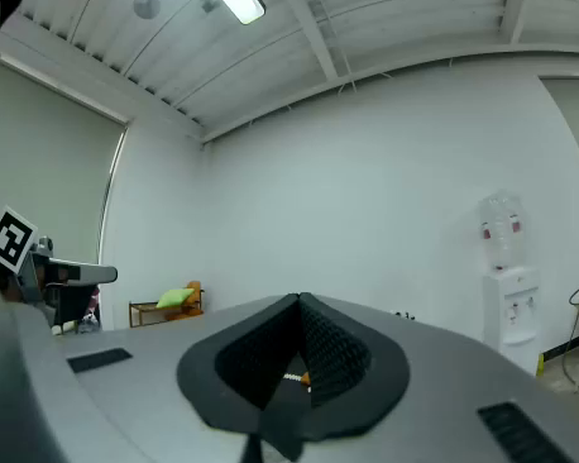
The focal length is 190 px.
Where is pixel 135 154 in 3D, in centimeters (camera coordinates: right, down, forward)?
(-160.9, -74.0, 159.2)

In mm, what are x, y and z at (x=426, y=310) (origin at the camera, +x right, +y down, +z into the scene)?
(890, 548, 1057)

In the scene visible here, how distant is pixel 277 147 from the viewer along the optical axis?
1864 millimetres

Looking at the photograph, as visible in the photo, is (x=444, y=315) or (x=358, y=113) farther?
(x=358, y=113)

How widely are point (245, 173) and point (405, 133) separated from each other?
162.2cm

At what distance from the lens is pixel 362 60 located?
128.7 cm

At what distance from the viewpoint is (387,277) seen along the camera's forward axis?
1.217 metres

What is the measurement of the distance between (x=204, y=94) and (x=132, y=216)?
1513 mm

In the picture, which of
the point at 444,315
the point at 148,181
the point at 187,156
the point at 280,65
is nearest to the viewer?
the point at 444,315

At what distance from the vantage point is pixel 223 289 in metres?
1.940

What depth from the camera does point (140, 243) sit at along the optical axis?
1.631 m

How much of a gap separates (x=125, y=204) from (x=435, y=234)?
2599 mm

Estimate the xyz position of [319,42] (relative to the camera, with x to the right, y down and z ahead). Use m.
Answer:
(0.218, -1.507, 1.085)

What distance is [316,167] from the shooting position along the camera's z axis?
161.1 cm

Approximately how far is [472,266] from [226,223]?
7.183ft

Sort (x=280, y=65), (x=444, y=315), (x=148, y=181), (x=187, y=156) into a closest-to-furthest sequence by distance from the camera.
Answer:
(x=444, y=315)
(x=280, y=65)
(x=148, y=181)
(x=187, y=156)

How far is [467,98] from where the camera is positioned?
3.185ft

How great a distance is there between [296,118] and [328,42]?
0.813 metres

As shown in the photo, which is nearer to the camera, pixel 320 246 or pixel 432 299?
pixel 432 299

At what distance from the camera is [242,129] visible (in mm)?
2192

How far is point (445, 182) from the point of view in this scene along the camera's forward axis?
1.072m

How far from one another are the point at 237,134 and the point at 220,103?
1.470ft

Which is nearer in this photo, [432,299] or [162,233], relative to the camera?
[432,299]
